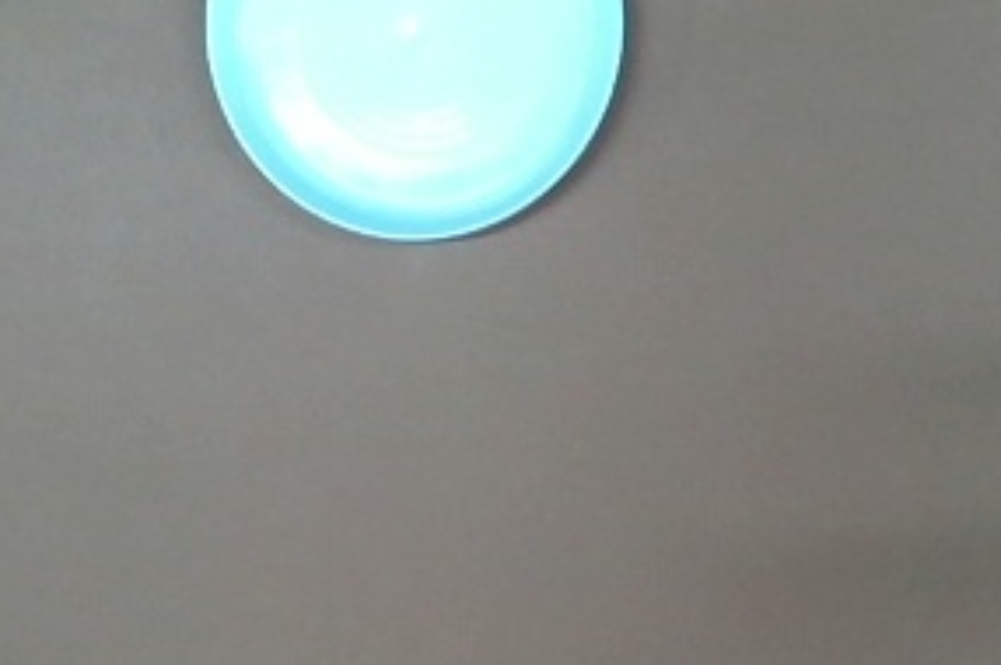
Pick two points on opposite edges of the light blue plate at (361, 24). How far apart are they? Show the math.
Actual span ≈ 18.3 cm
Edges: (208, 24), (621, 24)
Span in the image = 621 - 208 = 413 px
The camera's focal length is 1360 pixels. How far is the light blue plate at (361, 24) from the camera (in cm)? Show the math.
Distance from the camera = focal length * actual span / span in the image = 1360 * 18.3 / 413 = 60.3 cm
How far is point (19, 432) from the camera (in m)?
0.654
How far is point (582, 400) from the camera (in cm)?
63.1
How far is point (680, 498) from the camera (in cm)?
63.5
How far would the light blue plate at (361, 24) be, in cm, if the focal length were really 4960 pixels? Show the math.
Distance from the camera = focal length * actual span / span in the image = 4960 * 18.3 / 413 = 219.8 cm
